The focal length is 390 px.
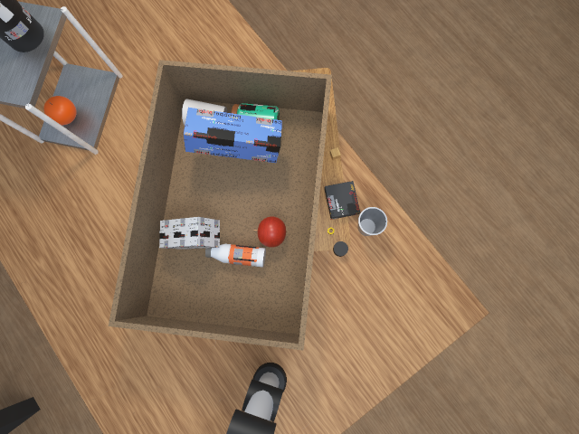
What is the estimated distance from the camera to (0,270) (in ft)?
6.115

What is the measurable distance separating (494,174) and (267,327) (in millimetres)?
1463

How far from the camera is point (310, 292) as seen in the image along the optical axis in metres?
0.963

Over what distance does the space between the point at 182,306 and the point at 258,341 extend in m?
0.273

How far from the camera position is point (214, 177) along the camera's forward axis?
1.022 metres

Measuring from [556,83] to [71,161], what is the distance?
85.61 inches

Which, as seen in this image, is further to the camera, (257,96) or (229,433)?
(257,96)

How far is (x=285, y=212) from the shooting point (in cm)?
99.8

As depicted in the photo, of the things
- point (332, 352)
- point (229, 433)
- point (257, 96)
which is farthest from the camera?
point (257, 96)

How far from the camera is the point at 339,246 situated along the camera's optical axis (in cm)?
95.8

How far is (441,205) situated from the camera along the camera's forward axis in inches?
72.88

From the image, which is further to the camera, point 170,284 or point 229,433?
point 170,284

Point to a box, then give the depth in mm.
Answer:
[189, 233], 881 mm

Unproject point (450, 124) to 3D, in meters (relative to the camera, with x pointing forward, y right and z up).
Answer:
(1.925, 0.790, 0.456)

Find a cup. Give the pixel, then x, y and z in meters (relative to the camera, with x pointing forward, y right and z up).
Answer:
[372, 221], at (0.986, 0.209, -0.013)

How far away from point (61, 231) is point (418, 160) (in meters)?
1.533

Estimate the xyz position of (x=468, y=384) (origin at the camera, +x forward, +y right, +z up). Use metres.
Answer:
(1.702, 0.777, -0.730)

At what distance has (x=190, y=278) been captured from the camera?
97.5 cm

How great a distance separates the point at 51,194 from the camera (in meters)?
1.032
